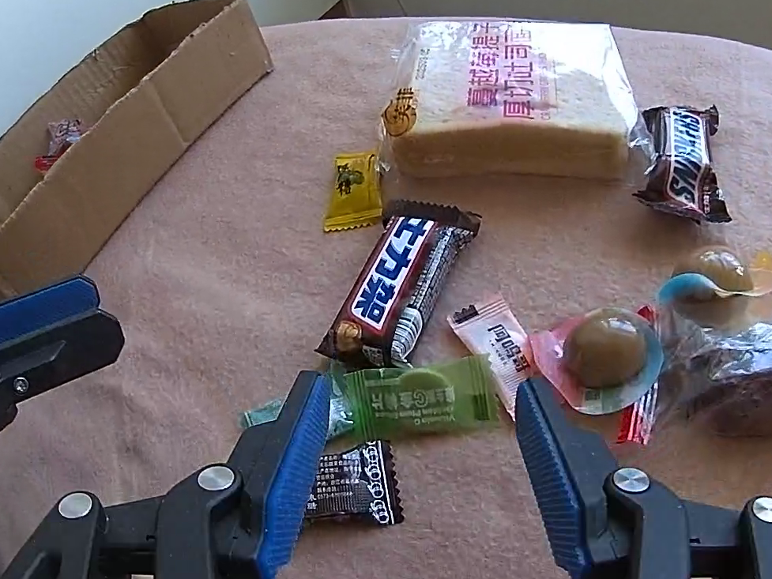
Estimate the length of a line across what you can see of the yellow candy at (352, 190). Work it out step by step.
Real size ≈ 2.4 cm
Opposite edges: (330, 193), (380, 188)
Size in the image = √((380 - 330)² + (193 - 188)²) = 50 px
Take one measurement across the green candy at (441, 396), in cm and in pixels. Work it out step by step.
Real size ≈ 4.8 cm
Opposite edges: (347, 406), (494, 391)
Size in the image = √((494 - 347)² + (406 - 391)²) = 148 px
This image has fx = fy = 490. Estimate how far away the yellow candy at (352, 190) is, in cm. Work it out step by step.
Distance = focal length × real size / size in the image = 490 × 2.4 / 50 = 23.5 cm
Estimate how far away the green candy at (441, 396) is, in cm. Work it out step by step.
Distance = focal length × real size / size in the image = 490 × 4.8 / 148 = 15.9 cm
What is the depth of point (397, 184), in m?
0.228
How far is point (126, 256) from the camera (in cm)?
23.9
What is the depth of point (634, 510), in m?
0.068
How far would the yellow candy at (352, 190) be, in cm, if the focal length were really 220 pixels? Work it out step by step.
Distance = focal length × real size / size in the image = 220 × 2.4 / 50 = 10.6 cm
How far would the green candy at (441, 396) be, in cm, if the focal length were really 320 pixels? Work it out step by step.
Distance = focal length × real size / size in the image = 320 × 4.8 / 148 = 10.4 cm
